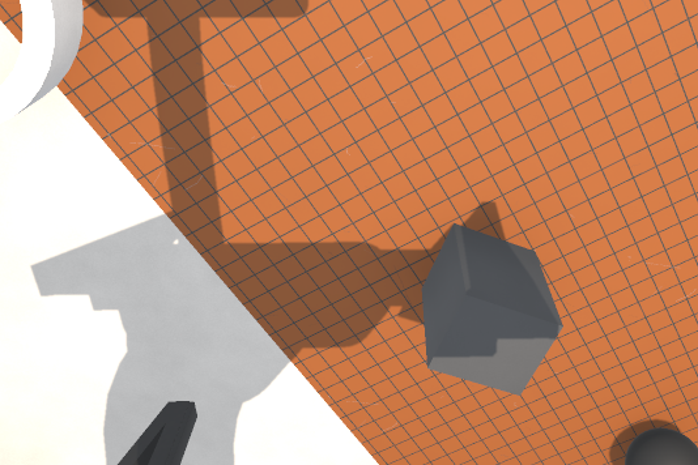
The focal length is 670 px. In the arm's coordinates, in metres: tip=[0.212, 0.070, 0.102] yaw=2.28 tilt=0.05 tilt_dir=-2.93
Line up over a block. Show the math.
Block: at (488, 311)
Where the gripper would land: (425, 128)
Error right in the picture ≈ 0.021 m
Error up in the picture ≈ -0.052 m
Picture right, in the arm's axes = (cos(yaw), sin(yaw)) = (cos(2.28), sin(2.28)) = (-0.651, 0.759)
Picture up, in the arm's axes = (-sin(yaw), cos(yaw)) = (-0.759, -0.651)
Move = error right · picture right + error up · picture up = 0.021 · (-0.651, 0.759) + (-0.052) · (-0.759, -0.651) = (0.026, 0.050) m
Target = tip + move = (0.212, 0.070) + (0.026, 0.050) = (0.238, 0.120) m
Length of the move = √(0.026² + 0.050²) = 0.056 m
Lined up to begin with (within 0.02 m)? 0.056 ≥ 0.02, so no
